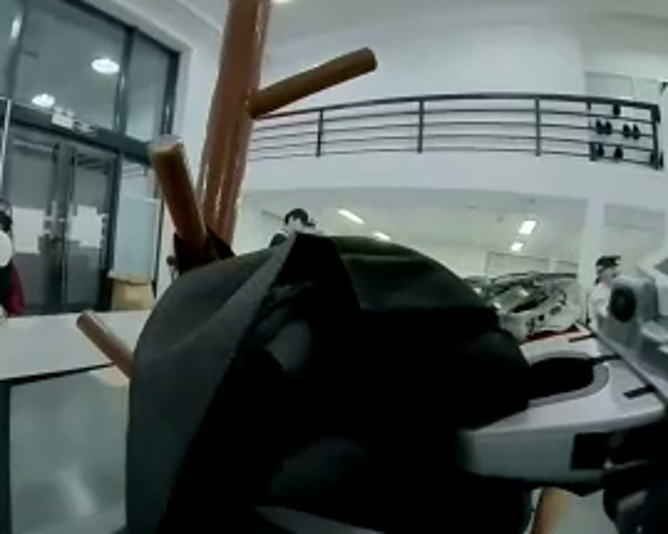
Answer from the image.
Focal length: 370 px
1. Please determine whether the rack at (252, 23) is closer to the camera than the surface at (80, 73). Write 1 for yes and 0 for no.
1
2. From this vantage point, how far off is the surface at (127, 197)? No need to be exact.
4.7 meters
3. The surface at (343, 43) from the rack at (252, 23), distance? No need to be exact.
6.2 meters
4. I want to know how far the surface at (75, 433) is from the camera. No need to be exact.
1.6 meters
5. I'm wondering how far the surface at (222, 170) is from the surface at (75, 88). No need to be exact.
5.2 meters
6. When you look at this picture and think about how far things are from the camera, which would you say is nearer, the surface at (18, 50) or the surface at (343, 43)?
The surface at (18, 50)
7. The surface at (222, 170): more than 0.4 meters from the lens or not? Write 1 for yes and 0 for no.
0
